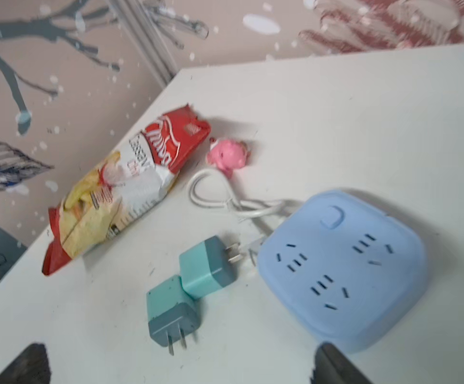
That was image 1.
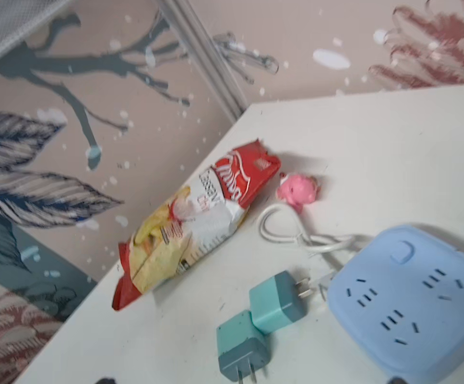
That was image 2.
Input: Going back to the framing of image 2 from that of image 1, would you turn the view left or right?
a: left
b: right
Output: a
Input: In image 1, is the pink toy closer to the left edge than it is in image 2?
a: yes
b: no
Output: a
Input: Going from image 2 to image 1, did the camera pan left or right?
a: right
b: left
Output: a
